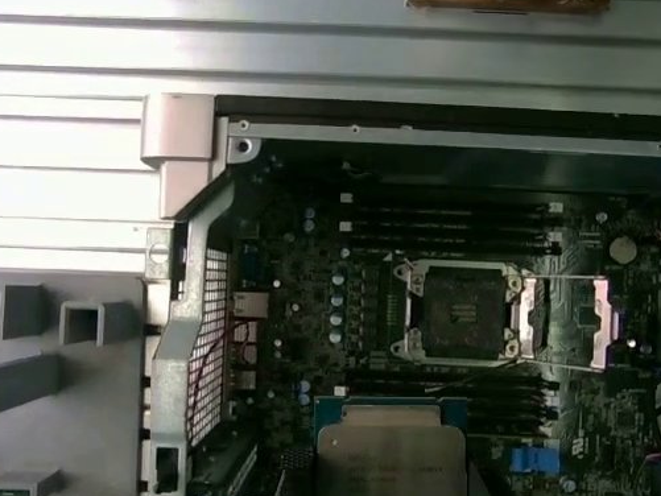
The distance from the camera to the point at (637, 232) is 0.370 meters.
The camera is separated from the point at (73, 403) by 0.401 meters.
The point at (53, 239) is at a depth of 0.417 meters.
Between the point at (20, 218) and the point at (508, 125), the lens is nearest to the point at (508, 125).
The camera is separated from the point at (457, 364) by 0.371 meters.
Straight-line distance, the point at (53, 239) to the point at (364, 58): 0.281 meters.
